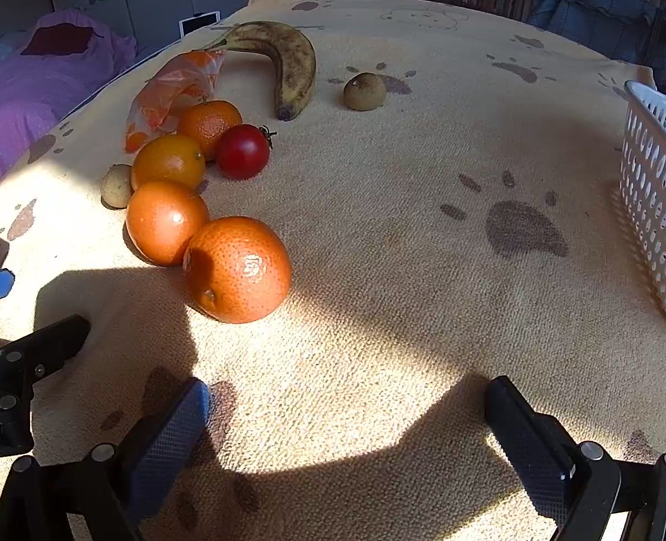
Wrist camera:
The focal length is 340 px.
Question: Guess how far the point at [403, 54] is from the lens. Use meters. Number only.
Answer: 0.261

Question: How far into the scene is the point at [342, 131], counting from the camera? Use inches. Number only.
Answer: 7.7

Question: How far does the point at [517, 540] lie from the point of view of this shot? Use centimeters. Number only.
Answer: 7.1

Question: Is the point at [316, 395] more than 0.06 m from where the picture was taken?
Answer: yes

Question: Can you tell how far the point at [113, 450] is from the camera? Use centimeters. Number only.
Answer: 6.2

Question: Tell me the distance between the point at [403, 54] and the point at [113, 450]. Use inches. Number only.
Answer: 13.2

